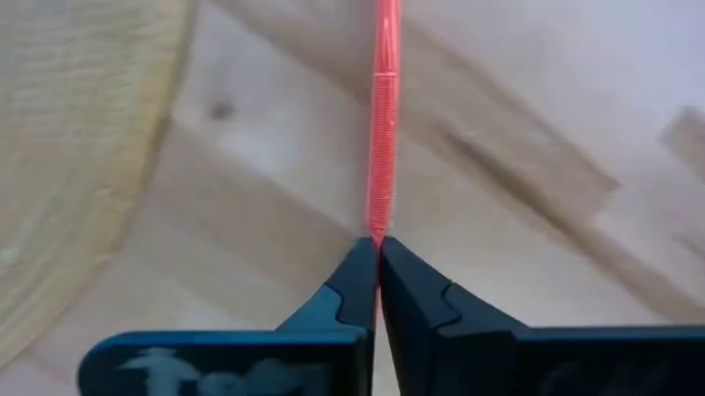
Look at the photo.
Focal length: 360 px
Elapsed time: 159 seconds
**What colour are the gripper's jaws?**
Black

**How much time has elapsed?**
159 seconds

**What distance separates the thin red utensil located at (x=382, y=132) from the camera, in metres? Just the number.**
0.097

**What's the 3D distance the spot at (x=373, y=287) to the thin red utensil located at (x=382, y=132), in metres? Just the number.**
0.043

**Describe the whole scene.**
A close-up, slightly blurry view looks down past a gripper at a pale surface with wood-like markings. The gripper's two jaws meet at a long, thin object with a ridged section. Part of a round, woven-looking item shows at the left edge.

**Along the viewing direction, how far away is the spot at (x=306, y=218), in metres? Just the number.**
0.101

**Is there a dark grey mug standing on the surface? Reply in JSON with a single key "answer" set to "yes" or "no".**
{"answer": "no"}

